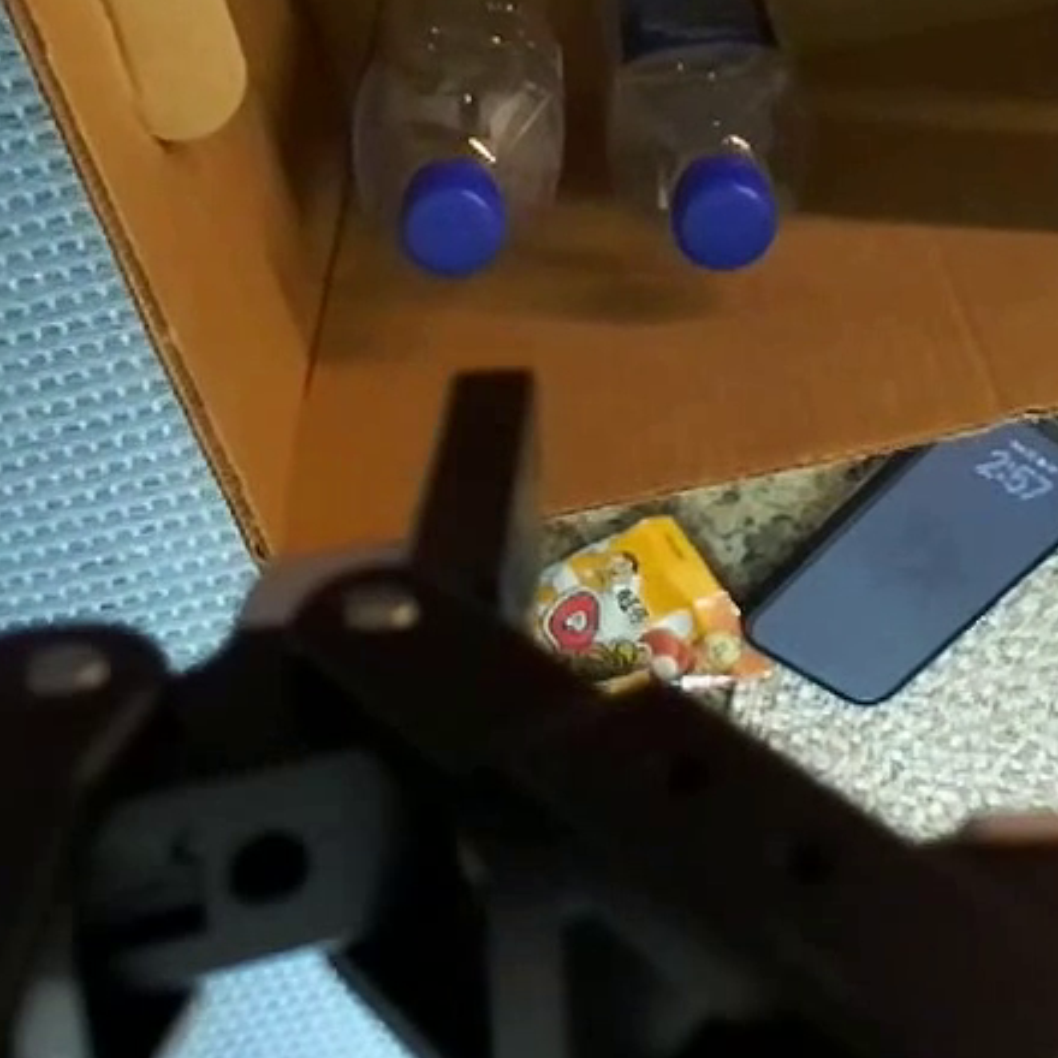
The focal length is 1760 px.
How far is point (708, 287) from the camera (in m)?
0.55
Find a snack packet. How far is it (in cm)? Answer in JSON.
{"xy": [628, 614], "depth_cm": 63.1}
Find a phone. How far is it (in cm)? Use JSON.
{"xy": [970, 506], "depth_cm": 62.9}
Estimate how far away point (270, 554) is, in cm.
45.2
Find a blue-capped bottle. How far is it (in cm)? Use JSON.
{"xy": [458, 97], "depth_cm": 52.6}
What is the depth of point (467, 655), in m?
0.11
